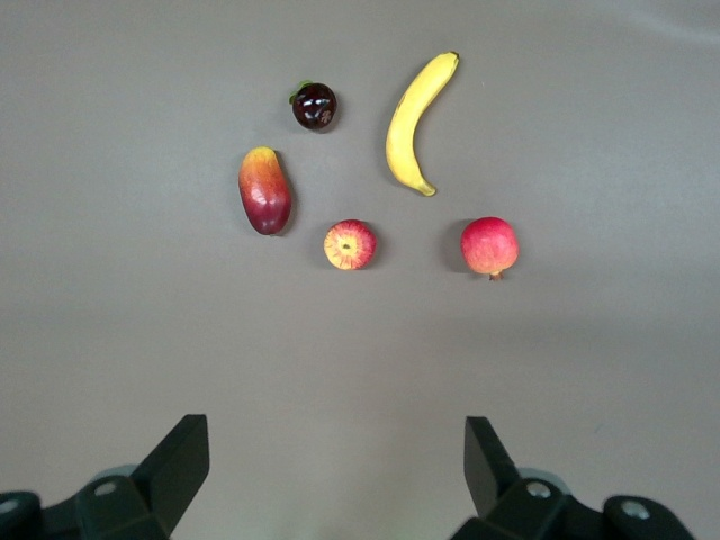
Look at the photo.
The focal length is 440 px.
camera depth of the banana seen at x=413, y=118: 0.585 m.
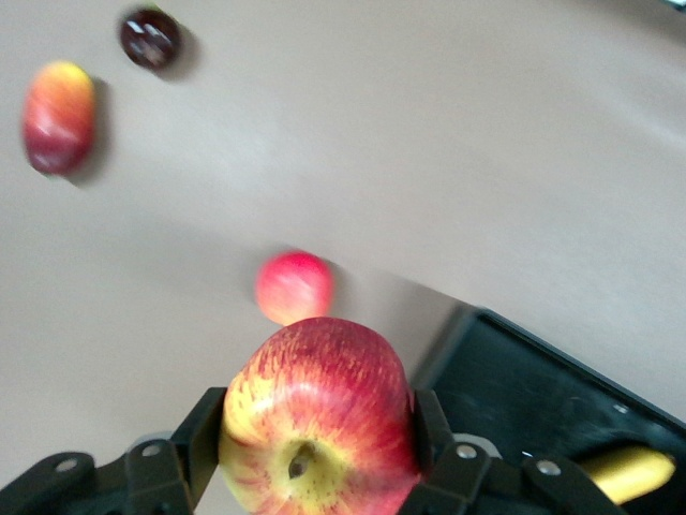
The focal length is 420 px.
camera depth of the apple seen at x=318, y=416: 0.125 m.
